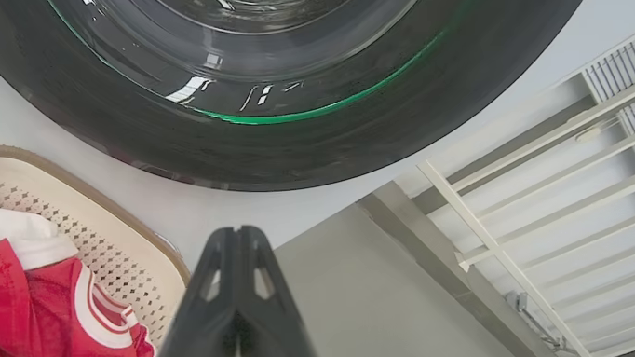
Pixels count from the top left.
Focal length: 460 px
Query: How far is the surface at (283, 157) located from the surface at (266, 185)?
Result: roughly 3.2 centimeters
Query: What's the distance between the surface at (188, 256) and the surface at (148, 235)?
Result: roughly 6.0 centimeters
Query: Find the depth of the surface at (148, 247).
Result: roughly 51.6 centimeters
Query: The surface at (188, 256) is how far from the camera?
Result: roughly 54.5 centimeters
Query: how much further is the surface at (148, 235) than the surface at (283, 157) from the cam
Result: roughly 8.1 centimeters
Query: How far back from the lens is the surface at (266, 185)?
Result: roughly 43.9 centimeters
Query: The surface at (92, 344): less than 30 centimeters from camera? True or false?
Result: false
